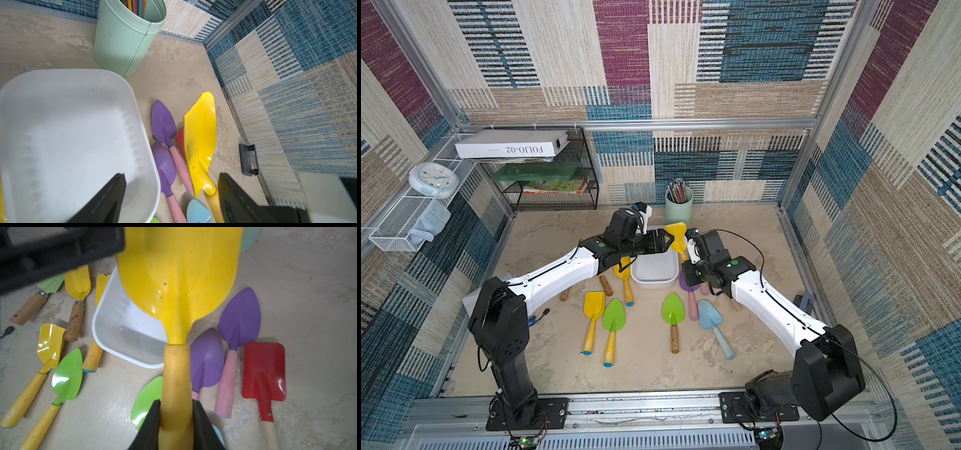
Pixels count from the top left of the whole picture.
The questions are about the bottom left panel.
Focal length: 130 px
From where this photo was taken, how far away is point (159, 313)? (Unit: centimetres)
8.7 centimetres
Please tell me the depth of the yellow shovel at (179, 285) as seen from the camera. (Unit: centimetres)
8.4 centimetres
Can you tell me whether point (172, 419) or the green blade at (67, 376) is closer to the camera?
point (172, 419)
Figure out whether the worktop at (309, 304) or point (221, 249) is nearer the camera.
point (221, 249)
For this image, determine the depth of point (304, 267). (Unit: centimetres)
26.1 centimetres
